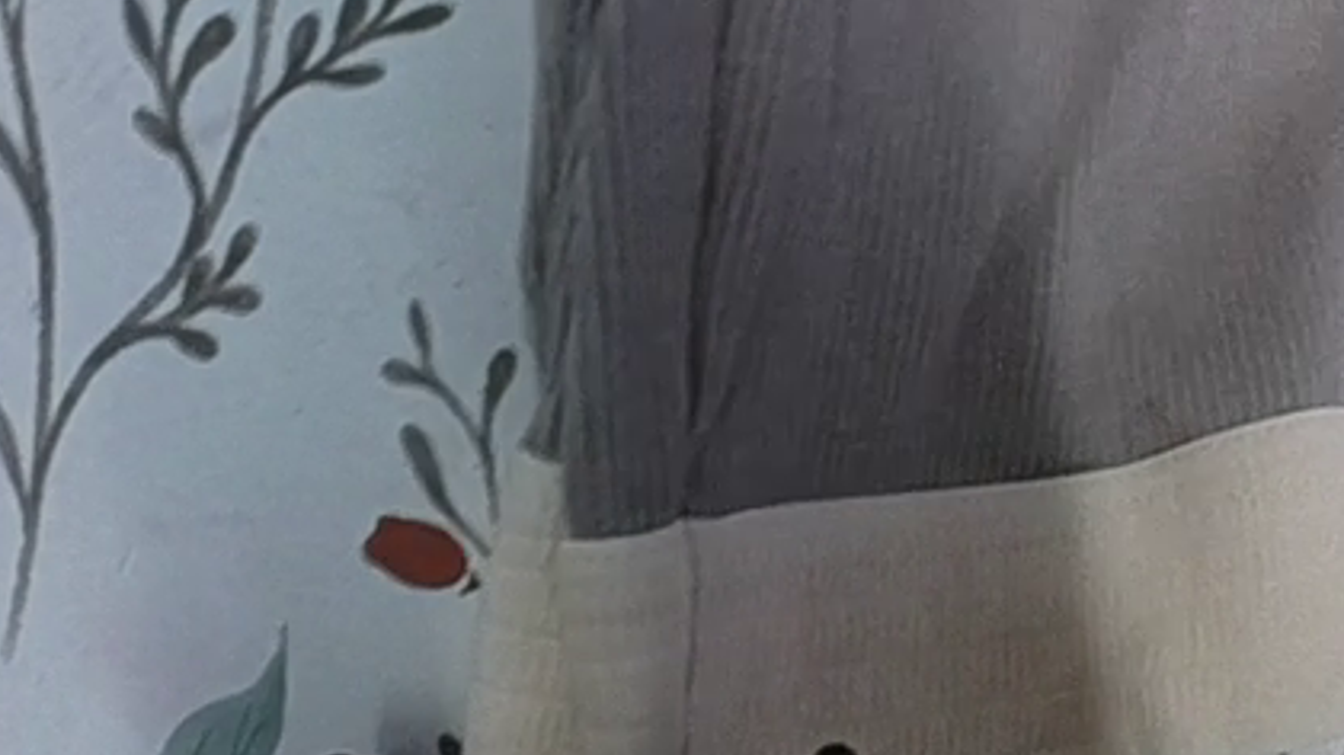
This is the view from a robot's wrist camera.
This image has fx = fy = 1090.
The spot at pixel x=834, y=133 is 0.0cm above the table.
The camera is 10.8cm above the table.
